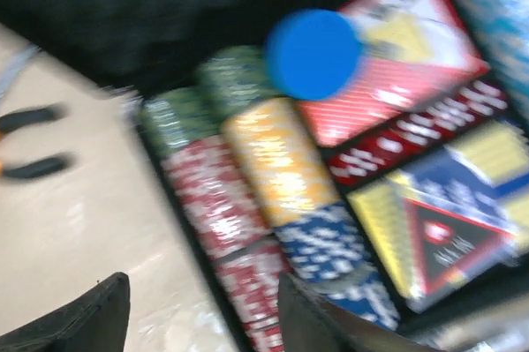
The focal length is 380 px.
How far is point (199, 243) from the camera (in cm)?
24.0
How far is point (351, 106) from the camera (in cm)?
21.9
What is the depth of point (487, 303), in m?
0.20
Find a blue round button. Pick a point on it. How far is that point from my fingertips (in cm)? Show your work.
Where the fingertips would meet: pixel (203, 285), depth ≈ 14.8 cm
Blue round button: pixel (314, 46), depth ≈ 21.2 cm
Forward = object depth - fingertip depth = 21.2 - 14.8 = 6.4 cm
Right of the fingertips ≈ 6.1 cm
Down from the fingertips ≈ -12.1 cm
Straight-line distance = sqrt(forward^2 + right^2 + down^2) = sqrt(6.4^2 + 6.1^2 + (-12.1)^2) = 15.0 cm
